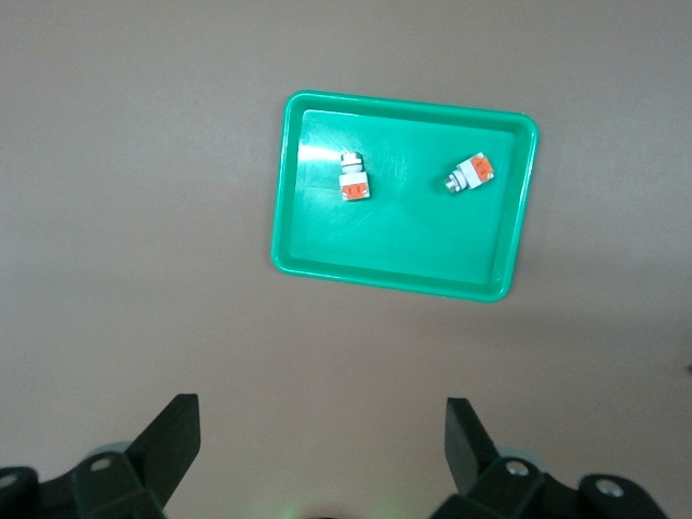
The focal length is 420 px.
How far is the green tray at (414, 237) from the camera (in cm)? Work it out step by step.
Real span ≈ 33.6 cm
Edges: (278, 181), (523, 210)
Apparent span = √((523 - 278)² + (210 - 181)²) = 247 px
Depth = focal length × real span / apparent span = 420 × 33.6 / 247 = 57.1 cm
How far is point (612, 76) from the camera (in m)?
0.541
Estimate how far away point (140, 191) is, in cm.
62.6
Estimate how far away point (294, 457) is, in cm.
67.6
